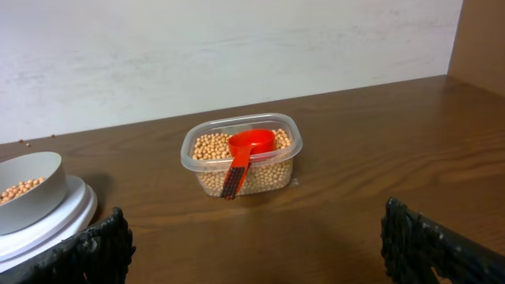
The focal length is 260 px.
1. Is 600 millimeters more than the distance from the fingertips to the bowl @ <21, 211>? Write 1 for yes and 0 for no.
1
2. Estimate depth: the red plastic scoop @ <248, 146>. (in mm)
324 millimeters
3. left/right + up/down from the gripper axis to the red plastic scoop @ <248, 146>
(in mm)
left by 4 millimeters / down by 70 millimeters
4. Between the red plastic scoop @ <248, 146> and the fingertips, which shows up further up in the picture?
the red plastic scoop @ <248, 146>
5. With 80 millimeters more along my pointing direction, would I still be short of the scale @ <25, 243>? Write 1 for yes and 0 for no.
1
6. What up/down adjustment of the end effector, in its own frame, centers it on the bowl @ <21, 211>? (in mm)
down by 117 millimeters
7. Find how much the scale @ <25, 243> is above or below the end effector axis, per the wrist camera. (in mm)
down by 149 millimeters
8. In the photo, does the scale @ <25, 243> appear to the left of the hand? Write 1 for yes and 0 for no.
1
